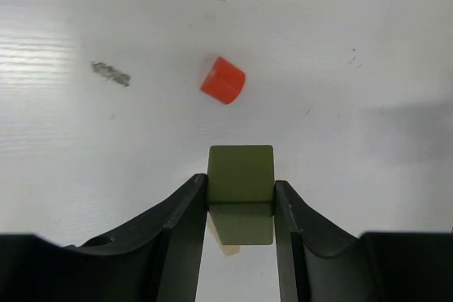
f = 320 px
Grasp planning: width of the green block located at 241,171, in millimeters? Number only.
29
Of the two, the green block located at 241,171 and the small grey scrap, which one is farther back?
small grey scrap
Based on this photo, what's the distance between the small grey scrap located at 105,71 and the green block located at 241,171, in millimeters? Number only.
180
